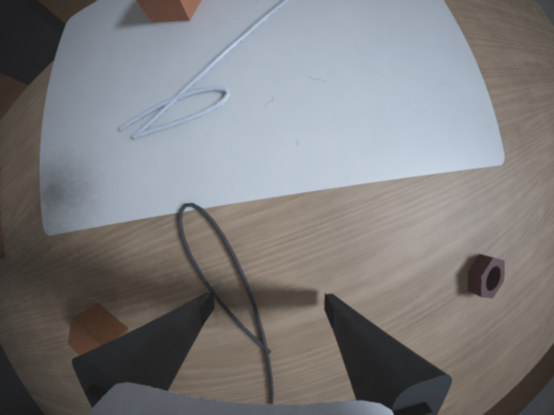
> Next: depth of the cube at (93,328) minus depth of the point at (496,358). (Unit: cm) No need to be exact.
-3 cm
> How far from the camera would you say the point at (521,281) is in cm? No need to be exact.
17 cm
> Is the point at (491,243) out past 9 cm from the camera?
yes
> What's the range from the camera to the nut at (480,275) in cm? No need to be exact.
15 cm
